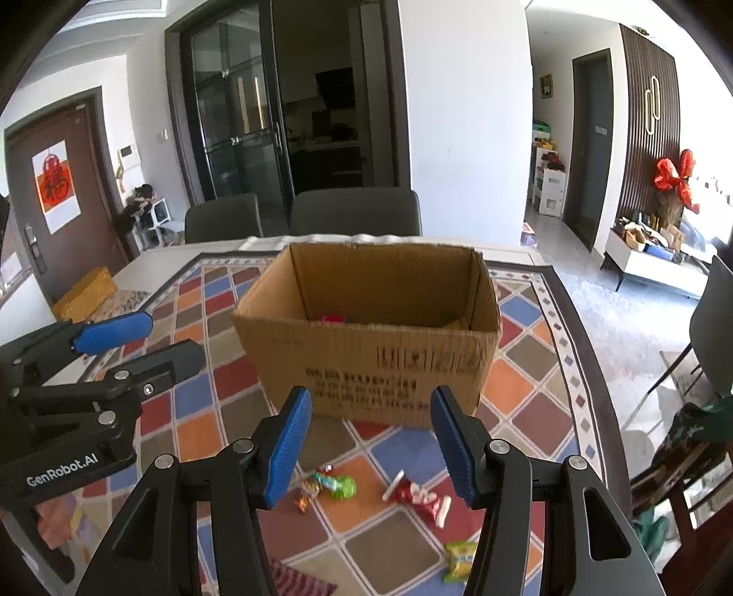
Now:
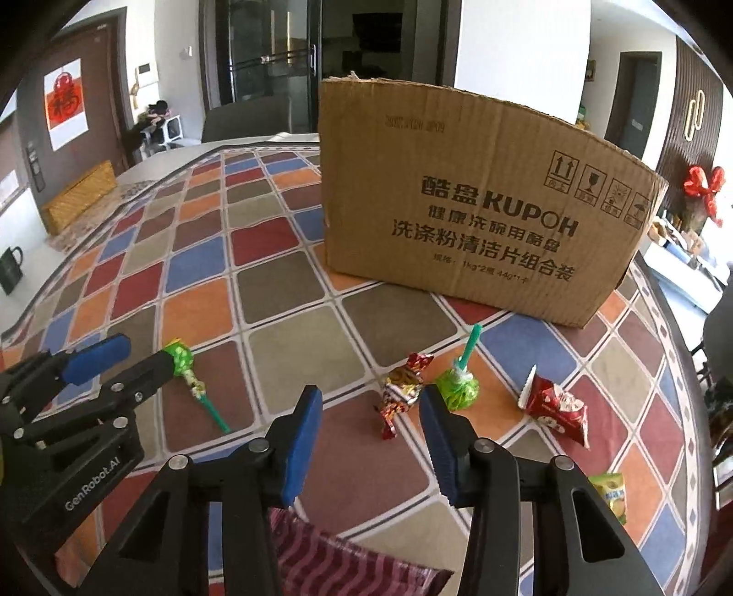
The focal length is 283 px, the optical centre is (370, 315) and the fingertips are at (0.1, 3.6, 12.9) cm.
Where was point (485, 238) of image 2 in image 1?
[356, 394]
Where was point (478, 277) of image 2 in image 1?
[364, 412]
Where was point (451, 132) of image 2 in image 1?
[308, 346]
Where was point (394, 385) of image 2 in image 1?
[308, 484]
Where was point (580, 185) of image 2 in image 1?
[406, 362]
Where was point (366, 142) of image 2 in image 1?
[265, 351]
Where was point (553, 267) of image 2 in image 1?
[412, 405]
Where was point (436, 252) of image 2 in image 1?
[331, 401]
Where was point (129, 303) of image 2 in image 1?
[151, 424]
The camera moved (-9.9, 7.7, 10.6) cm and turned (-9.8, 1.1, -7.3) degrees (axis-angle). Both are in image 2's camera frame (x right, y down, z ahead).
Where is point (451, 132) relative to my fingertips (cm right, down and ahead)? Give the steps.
Same point in image 1: (308, 346)
Lens distortion: too large to triangulate
Depth by eye ≈ 12.3 cm
Right of the camera ≈ 4.3 cm
Down from the camera ≈ -9.7 cm
From the fingertips = (right, down, depth) − fingertips = (4.3, -9.7, 12.3) − (0.1, 3.6, 12.9) = (4.2, -13.3, -0.6) cm
Would the fingertips close on that exact spot? no
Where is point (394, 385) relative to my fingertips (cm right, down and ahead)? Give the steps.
Same point in image 1: (308, 484)
Lens distortion: too large to triangulate
Depth by eye ≈ 14.9 cm
Right of the camera = (x − centre x) × depth / focal length = (394 − 370) × 14.9 / 283 = 1.3 cm
Down from the camera = (y − centre y) × depth / focal length = (385 − 315) × 14.9 / 283 = 3.7 cm
From the fingertips = (right, down, depth) − fingertips = (1.3, 3.7, 14.9) − (0.1, 3.6, 12.9) = (1.2, 0.1, 2.0) cm
Would the fingertips close on that exact spot? no
